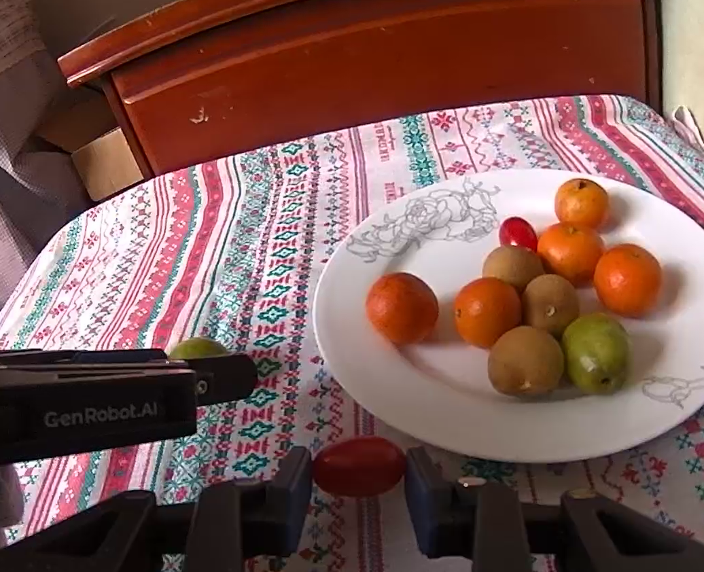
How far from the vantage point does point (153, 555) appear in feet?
0.245

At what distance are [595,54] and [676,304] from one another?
0.823ft

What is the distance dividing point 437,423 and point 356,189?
0.215m

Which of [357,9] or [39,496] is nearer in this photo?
[39,496]

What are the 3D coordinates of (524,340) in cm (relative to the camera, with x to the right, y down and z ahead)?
(6.3, 1.9, 17.6)

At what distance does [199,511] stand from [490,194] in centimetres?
25.9

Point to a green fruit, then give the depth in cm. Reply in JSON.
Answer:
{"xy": [597, 352], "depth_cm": 16.3}

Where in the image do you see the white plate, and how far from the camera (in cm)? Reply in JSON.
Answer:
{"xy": [695, 386], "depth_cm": 15.3}

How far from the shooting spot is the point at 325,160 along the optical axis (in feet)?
1.267

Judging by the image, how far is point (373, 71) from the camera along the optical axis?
1.183ft

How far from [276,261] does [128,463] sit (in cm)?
14.6

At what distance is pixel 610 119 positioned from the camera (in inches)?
13.93

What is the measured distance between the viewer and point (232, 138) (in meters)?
0.393

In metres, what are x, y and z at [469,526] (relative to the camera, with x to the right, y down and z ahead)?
(0.023, 0.045, 0.087)

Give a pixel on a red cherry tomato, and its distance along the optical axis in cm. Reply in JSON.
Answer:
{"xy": [360, 475], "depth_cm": 12.5}

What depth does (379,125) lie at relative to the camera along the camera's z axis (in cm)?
38.0

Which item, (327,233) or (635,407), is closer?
(635,407)

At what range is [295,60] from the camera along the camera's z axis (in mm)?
354

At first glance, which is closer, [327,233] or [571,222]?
[571,222]

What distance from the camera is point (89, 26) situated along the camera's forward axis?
26.29 inches
